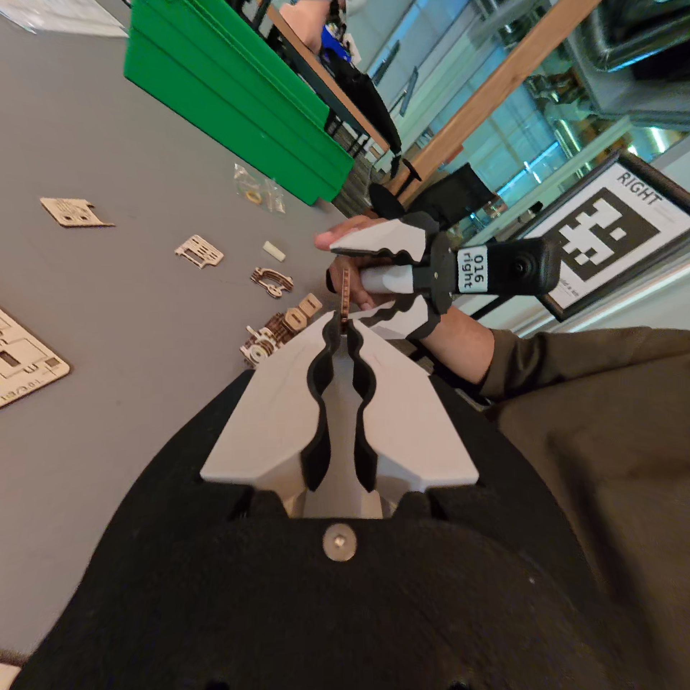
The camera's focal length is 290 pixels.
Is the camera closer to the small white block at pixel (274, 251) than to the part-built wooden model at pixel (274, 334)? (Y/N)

N

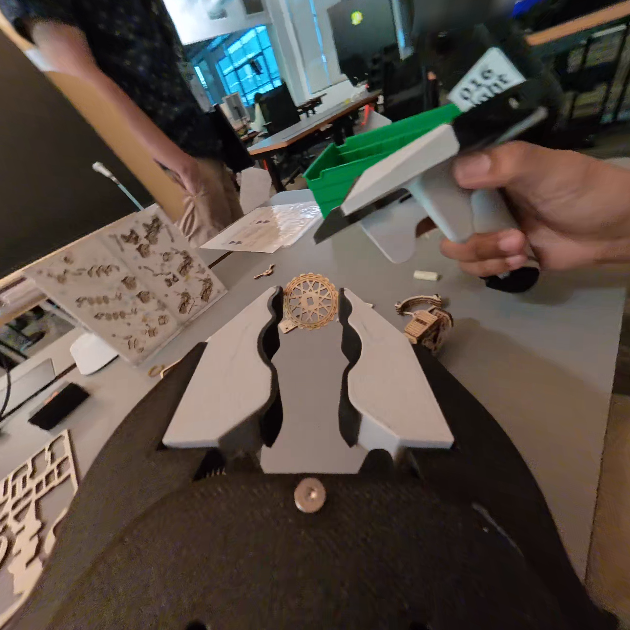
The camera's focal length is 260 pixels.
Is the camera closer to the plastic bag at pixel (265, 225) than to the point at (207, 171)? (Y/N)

Y

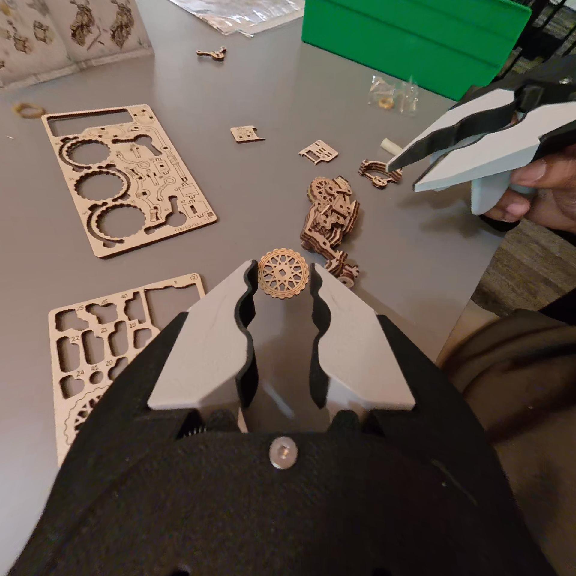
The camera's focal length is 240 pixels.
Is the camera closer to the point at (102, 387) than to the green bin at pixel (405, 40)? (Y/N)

Y

